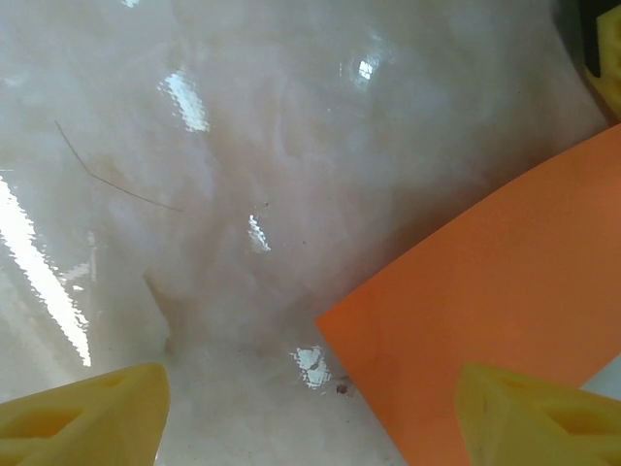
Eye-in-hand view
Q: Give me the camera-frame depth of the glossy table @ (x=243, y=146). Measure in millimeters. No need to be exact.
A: 106 mm
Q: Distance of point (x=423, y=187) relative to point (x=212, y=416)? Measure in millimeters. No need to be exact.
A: 98 mm
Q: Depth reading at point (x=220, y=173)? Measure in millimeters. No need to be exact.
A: 105 mm
